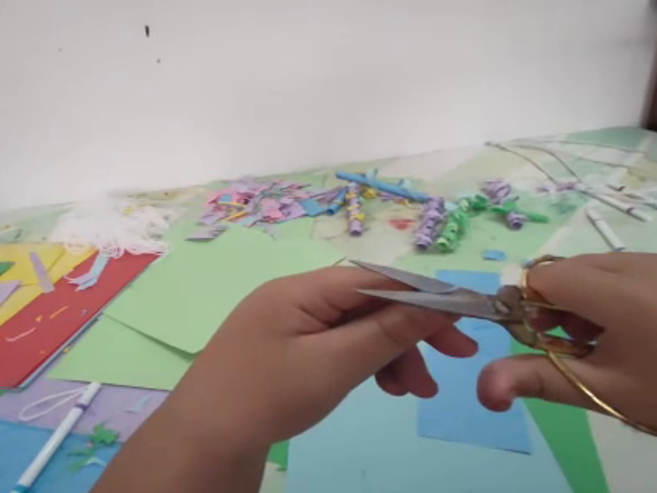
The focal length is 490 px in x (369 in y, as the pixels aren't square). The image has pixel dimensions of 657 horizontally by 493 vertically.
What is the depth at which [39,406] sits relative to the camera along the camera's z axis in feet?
1.347

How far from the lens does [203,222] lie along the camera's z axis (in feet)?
2.343

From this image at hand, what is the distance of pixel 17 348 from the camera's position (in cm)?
47.9

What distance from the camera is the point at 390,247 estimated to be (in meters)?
0.595

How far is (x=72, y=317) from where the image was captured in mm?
518

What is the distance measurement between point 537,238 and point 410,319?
0.482 metres

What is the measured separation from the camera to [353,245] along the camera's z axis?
2.011 feet

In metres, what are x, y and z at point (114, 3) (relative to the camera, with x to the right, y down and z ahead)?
(-0.332, -0.501, 0.684)

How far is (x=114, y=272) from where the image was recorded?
606mm

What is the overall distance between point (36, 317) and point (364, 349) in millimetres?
498

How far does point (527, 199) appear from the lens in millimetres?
677

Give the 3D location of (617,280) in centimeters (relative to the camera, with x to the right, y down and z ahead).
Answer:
(9.8, 1.5, 18.7)

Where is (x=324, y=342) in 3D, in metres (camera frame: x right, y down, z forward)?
(-0.002, 0.041, 0.166)

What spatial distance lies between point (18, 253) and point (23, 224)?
5.95 inches

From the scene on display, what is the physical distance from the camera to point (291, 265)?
59.3cm
